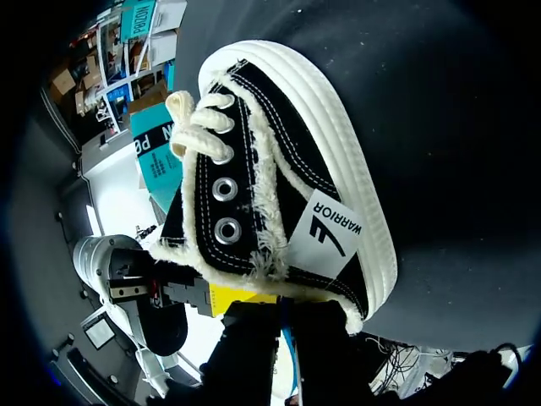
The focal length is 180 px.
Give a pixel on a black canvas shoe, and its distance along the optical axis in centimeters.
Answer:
(280, 168), 8.4 centimeters

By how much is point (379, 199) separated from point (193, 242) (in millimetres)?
106

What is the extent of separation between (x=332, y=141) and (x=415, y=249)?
8.8 cm

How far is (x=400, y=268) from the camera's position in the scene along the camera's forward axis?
108 millimetres

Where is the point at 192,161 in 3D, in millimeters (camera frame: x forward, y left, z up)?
(70, 41, 24)

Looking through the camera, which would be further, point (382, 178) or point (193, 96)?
point (193, 96)

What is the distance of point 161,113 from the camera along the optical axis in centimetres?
30.5

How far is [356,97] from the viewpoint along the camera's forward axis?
3.14 inches

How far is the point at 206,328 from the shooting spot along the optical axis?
2.258 meters

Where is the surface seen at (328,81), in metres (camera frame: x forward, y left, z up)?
(0.085, -0.029, 0.083)

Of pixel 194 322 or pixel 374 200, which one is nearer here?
pixel 374 200

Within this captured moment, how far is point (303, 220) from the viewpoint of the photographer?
0.260 feet

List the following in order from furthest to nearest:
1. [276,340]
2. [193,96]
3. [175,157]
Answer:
1. [175,157]
2. [193,96]
3. [276,340]

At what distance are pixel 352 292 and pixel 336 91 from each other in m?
0.122

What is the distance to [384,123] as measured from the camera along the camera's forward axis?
76 millimetres

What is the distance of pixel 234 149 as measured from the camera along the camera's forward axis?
0.261ft

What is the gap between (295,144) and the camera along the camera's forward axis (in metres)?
0.084

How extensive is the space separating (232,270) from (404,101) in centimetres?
11.3
